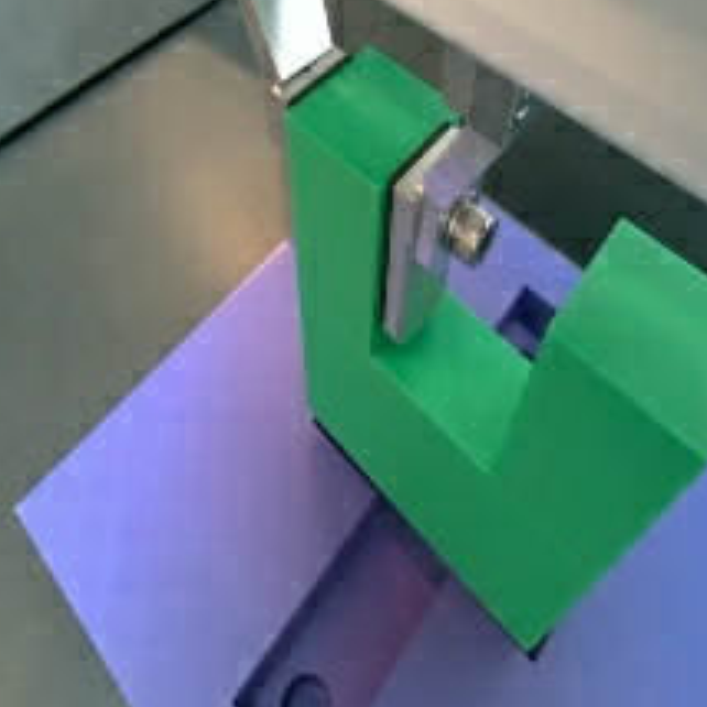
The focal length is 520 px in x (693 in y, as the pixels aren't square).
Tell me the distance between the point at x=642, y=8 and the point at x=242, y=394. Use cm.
approximately 18 cm
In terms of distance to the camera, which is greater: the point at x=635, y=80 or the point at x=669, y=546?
the point at x=669, y=546
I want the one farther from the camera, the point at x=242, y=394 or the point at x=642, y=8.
the point at x=242, y=394
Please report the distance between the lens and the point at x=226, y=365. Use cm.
approximately 22 cm
